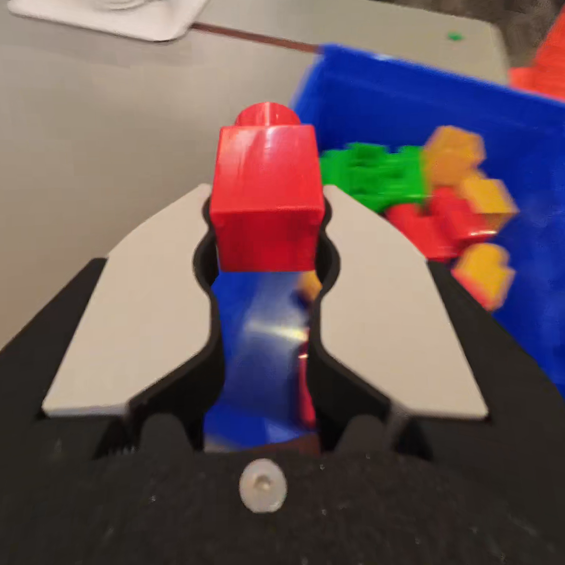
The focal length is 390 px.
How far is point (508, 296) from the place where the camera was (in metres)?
0.309

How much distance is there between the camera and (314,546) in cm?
5.0

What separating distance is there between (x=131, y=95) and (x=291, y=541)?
44.1 cm

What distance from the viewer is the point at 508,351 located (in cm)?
7.6

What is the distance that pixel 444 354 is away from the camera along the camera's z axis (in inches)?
2.96

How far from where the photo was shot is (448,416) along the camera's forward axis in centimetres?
6.7

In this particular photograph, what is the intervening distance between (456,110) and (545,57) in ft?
5.579

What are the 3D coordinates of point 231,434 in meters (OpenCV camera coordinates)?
(-0.027, 0.074, 0.214)

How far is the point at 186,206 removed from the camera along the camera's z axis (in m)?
0.110

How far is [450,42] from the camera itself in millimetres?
505

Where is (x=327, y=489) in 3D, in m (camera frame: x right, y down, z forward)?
(0.005, 0.025, 0.055)

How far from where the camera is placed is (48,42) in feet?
1.338

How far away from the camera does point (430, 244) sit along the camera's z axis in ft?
0.987

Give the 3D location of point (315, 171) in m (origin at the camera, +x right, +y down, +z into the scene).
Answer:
(0.010, -0.035, 0.112)
